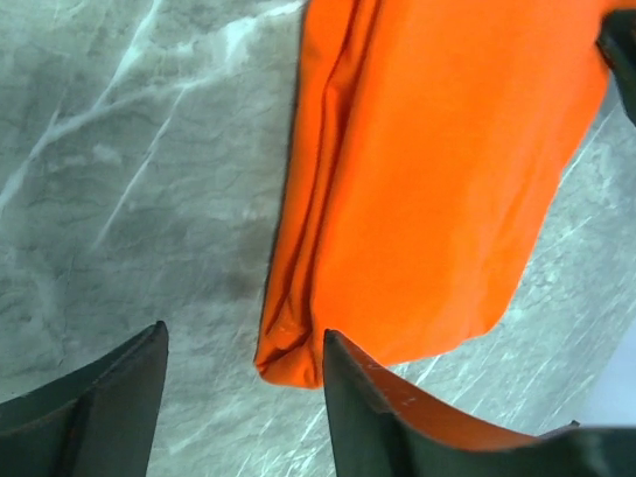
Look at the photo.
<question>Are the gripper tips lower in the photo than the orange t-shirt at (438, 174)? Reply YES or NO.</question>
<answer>YES.</answer>
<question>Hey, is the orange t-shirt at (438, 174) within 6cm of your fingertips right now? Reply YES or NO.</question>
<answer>NO.</answer>
